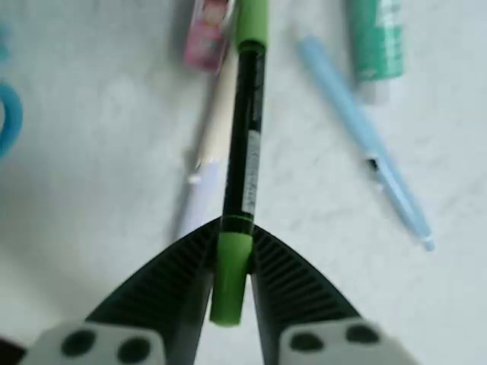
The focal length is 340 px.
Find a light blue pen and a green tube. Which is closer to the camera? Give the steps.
Light blue pen: pixel (365, 140), depth ~ 17.6 cm
Green tube: pixel (374, 39), depth ~ 15.5 cm
Depths: 15.5 < 17.6
Closer: green tube
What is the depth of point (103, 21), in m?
0.159
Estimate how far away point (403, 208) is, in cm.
19.2
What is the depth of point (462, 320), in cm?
22.0
